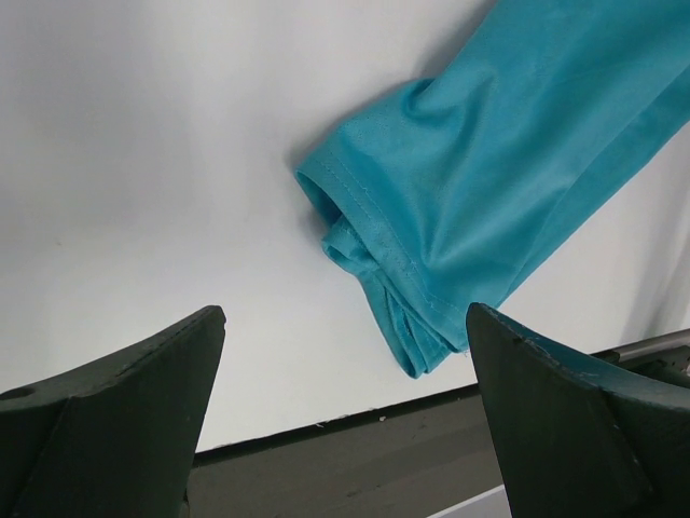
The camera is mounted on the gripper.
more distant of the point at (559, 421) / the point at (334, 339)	The point at (334, 339)
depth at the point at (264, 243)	206 mm
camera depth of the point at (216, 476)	237 mm
